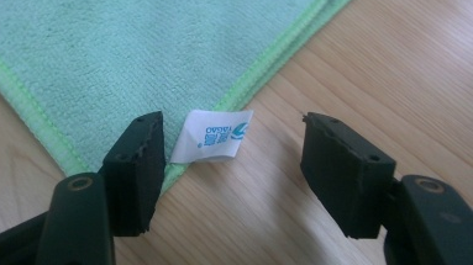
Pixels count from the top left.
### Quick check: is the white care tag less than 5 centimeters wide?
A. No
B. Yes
B.

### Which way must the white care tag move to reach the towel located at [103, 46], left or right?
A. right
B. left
B.

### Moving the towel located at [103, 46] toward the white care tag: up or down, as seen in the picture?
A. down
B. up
A.

